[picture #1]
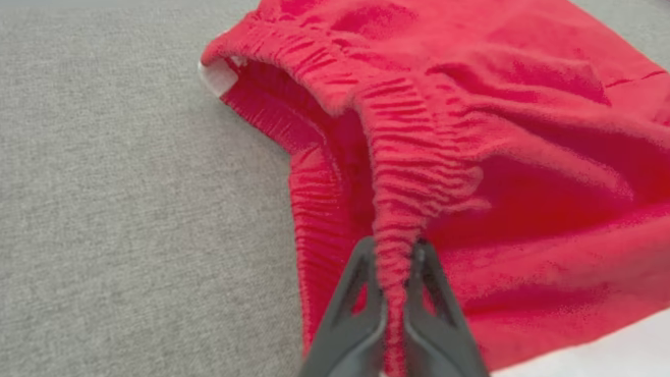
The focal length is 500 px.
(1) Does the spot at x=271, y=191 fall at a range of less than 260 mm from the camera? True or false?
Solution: True.
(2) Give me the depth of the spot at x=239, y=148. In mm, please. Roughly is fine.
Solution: It's roughly 210 mm from the lens.
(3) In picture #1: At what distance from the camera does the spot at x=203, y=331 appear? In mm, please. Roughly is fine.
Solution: The camera is 149 mm from the spot at x=203, y=331.
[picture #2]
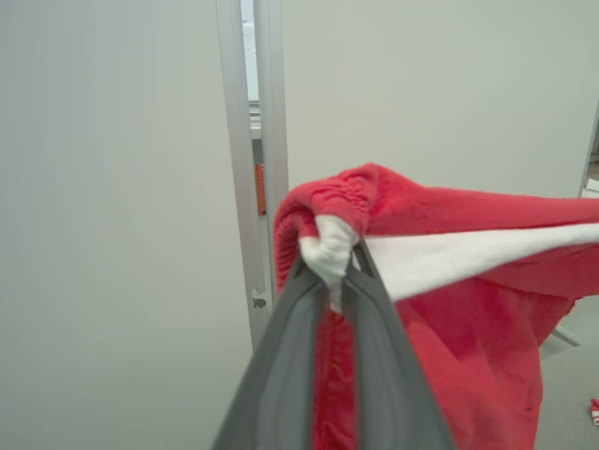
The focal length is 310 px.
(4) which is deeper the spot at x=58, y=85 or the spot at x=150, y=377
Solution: Farther: the spot at x=150, y=377
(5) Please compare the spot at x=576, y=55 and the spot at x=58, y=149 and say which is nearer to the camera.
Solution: It's the spot at x=58, y=149.
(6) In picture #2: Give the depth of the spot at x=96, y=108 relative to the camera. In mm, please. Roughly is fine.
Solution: The spot at x=96, y=108 sits about 363 mm away.
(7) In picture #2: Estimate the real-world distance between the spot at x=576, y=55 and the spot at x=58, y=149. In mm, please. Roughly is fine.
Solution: Approximately 959 mm.
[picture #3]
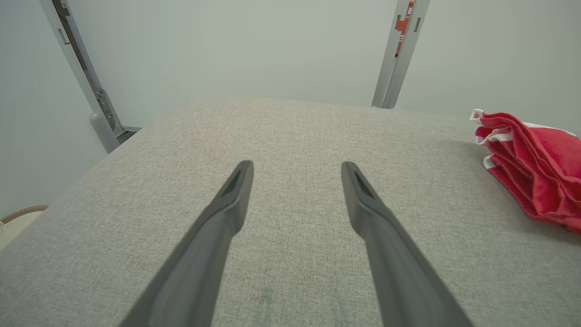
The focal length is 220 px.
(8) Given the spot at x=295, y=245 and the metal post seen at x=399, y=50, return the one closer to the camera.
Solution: The spot at x=295, y=245, I think.
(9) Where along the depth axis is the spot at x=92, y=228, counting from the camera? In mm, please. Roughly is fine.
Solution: Looks like 201 mm.
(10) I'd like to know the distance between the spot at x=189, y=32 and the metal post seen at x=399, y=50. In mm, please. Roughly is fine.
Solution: Around 625 mm.
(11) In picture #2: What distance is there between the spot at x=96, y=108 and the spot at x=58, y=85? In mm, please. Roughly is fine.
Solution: 42 mm or so.
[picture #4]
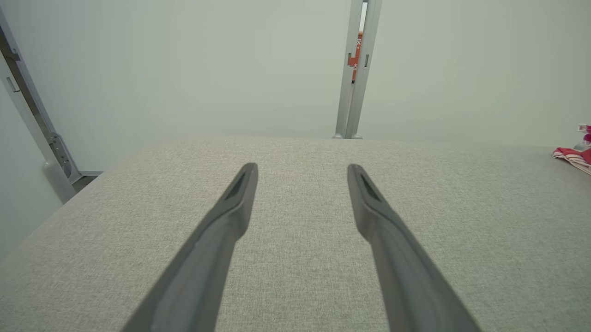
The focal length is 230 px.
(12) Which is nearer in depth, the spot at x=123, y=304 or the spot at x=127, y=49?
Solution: Going with the spot at x=123, y=304.
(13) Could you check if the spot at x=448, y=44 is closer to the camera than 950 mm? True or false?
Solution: True.
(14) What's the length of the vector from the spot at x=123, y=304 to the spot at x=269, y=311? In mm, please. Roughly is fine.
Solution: I get 123 mm.
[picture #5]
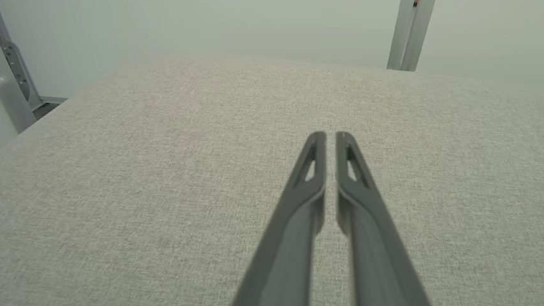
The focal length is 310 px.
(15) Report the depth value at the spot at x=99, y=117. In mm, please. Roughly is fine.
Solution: 350 mm, roughly.
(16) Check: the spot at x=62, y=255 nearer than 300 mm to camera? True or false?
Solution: True.
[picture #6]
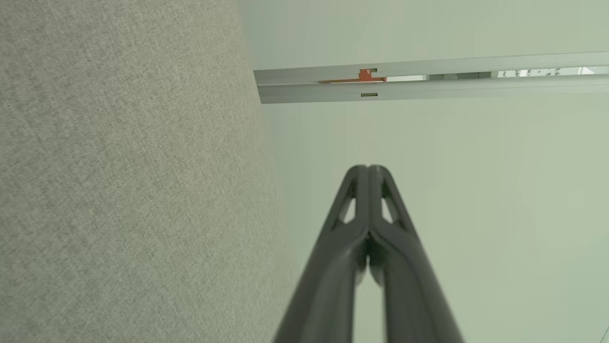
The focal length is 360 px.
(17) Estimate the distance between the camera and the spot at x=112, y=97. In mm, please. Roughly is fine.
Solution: 207 mm from the camera.
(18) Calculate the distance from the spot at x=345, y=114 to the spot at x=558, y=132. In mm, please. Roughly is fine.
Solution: Best guess: 458 mm.
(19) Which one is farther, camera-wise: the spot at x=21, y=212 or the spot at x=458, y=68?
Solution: The spot at x=458, y=68 is the more distant one.
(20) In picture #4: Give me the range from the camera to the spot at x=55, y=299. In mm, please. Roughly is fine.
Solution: The depth is 182 mm.
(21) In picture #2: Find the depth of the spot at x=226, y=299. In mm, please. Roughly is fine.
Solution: Somewhere near 500 mm.
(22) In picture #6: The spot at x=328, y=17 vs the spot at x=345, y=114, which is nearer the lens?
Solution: The closer one is the spot at x=328, y=17.
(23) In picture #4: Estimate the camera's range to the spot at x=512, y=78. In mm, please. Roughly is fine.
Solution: The camera is 703 mm from the spot at x=512, y=78.
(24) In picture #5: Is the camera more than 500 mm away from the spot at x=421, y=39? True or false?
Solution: True.
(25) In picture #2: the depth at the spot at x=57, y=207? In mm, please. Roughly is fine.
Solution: It's roughly 384 mm from the lens.
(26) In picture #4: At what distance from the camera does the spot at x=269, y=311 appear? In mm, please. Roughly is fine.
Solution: 179 mm, roughly.
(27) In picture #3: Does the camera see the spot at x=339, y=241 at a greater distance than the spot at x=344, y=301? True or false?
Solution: True.
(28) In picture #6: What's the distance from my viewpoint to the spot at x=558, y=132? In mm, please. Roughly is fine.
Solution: Depth: 693 mm.
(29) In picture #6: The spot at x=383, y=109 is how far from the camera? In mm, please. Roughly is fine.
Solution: Around 750 mm.
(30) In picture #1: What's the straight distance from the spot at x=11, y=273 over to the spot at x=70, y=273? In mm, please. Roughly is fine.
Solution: I'd say 17 mm.
